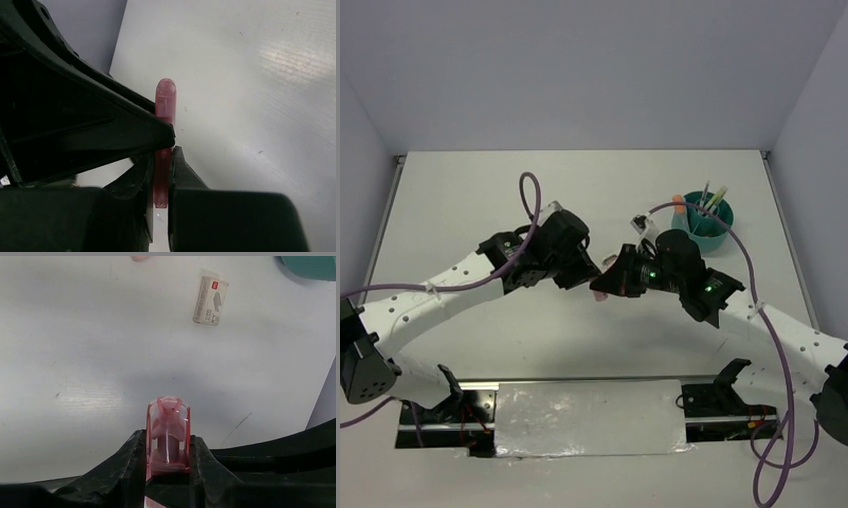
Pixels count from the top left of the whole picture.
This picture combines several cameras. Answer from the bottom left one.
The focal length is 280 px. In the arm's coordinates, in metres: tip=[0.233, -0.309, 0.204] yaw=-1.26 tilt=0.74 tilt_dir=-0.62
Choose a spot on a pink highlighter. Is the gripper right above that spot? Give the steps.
Pink highlighter: at (166, 423)
Spot straight below the gripper: (169, 440)
Offset right in the image ≈ -0.007 m
Offset up in the image ≈ 0.017 m
Image right, in the arm's axes = (cos(yaw), sin(yaw)) = (cos(-1.26), sin(-1.26)) = (0.306, -0.952)
Image up, in the arm's axes = (-sin(yaw), cos(yaw)) = (0.952, 0.306)
Move = offset right · image right + offset up · image up = -0.007 · (0.306, -0.952) + 0.017 · (0.952, 0.306) = (0.014, 0.012) m
Goal = tip + move = (0.233, -0.309) + (0.014, 0.012) = (0.247, -0.297) m
Length of the move = √(0.014² + 0.012²) = 0.018 m
Lined up (within 0.02 m)? 0.018 < 0.02, so yes
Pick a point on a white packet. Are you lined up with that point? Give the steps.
White packet: at (210, 299)
Spot straight below the gripper: (169, 440)
Offset right in the image ≈ 0.172 m
Offset up in the image ≈ 0.050 m
Image right, in the arm's axes = (cos(yaw), sin(yaw)) = (cos(-1.26), sin(-1.26)) = (0.306, -0.952)
Image up, in the arm's axes = (-sin(yaw), cos(yaw)) = (0.952, 0.306)
Move = offset right · image right + offset up · image up = 0.172 · (0.306, -0.952) + 0.050 · (0.952, 0.306) = (0.100, -0.148) m
Goal = tip + move = (0.233, -0.309) + (0.100, -0.148) = (0.333, -0.457) m
Length of the move = √(0.100² + (-0.148)²) = 0.179 m
Lined up (within 0.02 m)? 0.179 ≥ 0.02, so no
